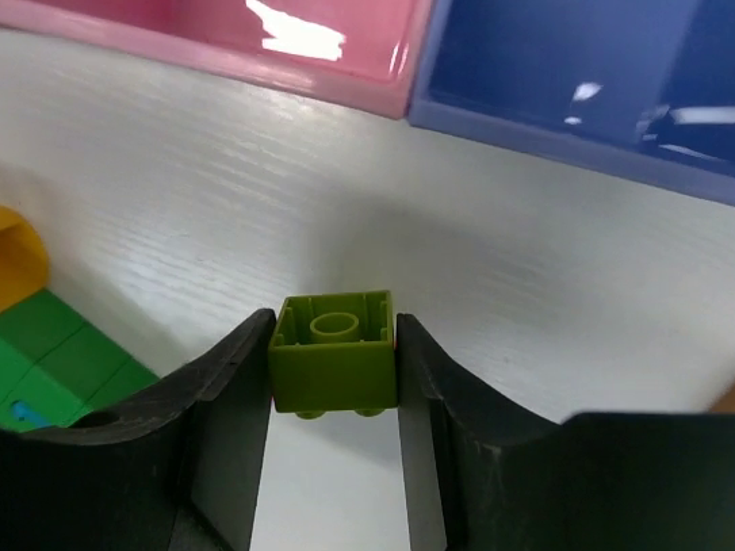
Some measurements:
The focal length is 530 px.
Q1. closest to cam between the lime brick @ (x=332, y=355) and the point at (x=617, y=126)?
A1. The lime brick @ (x=332, y=355).

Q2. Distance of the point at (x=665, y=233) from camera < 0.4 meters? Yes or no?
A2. Yes.

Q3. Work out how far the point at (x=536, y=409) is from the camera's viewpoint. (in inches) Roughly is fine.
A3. Around 7 inches.

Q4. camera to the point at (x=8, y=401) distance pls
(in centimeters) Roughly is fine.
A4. Around 16 centimeters.

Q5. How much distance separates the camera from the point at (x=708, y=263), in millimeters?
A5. Around 170 millimeters.

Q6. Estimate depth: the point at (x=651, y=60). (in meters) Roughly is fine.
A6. Around 0.15 meters.

